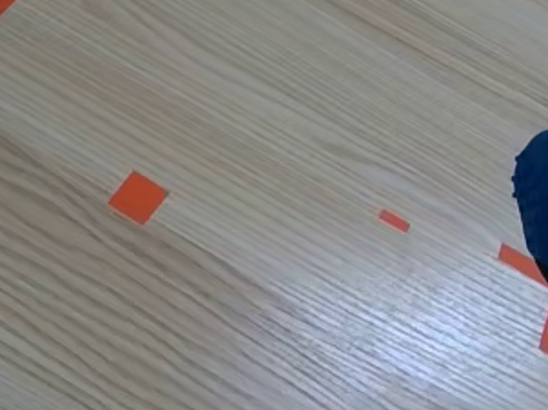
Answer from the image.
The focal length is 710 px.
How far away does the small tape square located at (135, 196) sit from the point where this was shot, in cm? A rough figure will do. About 31 centimeters.
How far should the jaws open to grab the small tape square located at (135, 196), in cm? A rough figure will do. Around 2 centimeters across.
